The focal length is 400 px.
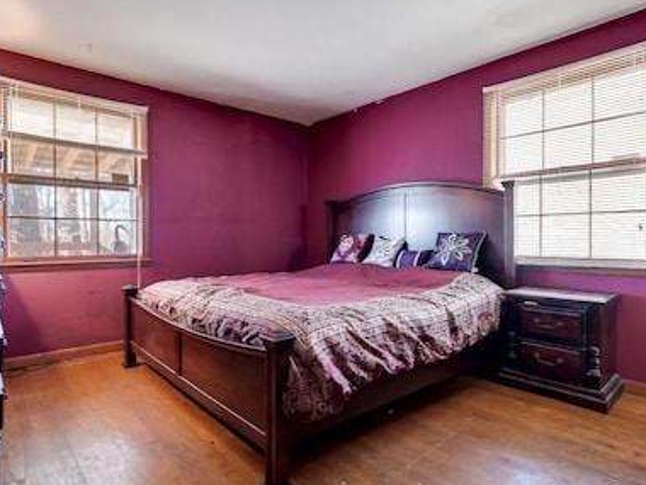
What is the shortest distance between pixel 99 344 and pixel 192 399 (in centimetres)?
164

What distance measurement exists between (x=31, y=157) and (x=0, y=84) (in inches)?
22.8

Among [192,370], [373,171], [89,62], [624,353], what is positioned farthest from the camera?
[373,171]

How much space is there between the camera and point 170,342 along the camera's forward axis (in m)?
2.53

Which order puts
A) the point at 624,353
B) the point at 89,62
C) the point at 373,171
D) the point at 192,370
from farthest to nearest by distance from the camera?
the point at 373,171 > the point at 89,62 > the point at 624,353 > the point at 192,370

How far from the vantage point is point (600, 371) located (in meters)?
2.53

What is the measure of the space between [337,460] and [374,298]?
91cm

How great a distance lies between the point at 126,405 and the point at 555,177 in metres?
3.43

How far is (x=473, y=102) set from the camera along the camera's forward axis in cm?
357

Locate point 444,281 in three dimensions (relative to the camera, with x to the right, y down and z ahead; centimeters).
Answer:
(88, 29, 294)

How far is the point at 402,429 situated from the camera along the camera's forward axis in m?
2.24

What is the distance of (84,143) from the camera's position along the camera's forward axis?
3.42 meters

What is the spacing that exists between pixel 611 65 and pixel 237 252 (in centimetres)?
369

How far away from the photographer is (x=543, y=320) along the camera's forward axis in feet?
8.97

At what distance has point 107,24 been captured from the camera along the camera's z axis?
106 inches

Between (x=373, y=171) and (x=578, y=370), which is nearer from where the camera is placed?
(x=578, y=370)

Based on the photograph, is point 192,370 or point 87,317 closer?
point 192,370

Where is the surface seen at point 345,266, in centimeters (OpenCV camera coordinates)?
(21, 23, 384)

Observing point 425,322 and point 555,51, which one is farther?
point 555,51

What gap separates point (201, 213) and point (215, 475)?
290 centimetres

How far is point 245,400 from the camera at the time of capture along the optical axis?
186cm

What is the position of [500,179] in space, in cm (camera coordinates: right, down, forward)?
(146, -52, 337)

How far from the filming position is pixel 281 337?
1.68 m
